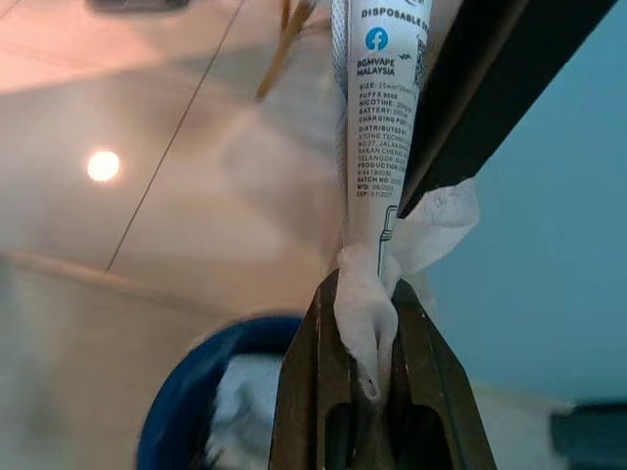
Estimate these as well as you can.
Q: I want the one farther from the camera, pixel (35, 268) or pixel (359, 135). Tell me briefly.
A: Pixel (35, 268).
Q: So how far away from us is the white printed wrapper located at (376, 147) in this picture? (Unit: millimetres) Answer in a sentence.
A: That's 78 mm.
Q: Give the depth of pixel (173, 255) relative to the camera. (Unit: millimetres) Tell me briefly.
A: Somewhere near 814 mm.
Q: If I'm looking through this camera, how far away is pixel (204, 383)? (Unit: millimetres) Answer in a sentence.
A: I'd say 467 mm.
